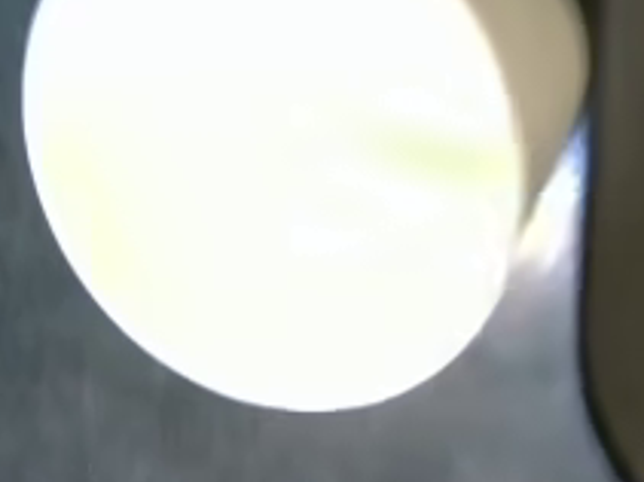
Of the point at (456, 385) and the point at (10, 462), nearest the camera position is the point at (456, 385).
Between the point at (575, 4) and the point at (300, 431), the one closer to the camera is the point at (575, 4).
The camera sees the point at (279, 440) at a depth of 27.1 cm.
